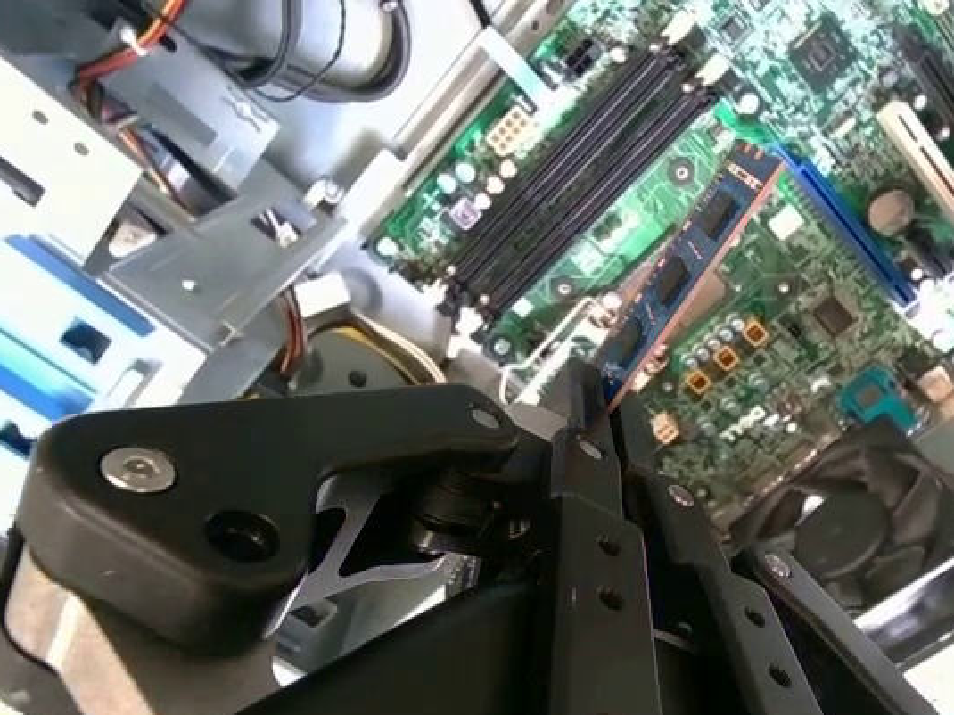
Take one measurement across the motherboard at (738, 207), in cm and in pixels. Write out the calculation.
True size ≈ 24.8 cm
Endpoints: (546, 38), (950, 395)
Apparent size = √((950 - 546)² + (395 - 38)²) = 539 px
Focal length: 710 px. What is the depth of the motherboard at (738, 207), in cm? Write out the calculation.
Depth = focal length · true size / apparent size = 710 · 24.8 / 539 = 32.7 cm
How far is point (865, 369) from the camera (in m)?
0.363
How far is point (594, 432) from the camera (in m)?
0.127
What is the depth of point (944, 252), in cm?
33.0
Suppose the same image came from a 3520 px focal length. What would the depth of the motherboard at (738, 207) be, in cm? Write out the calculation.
Depth = focal length · true size / apparent size = 3520 · 24.8 / 539 = 162.0 cm
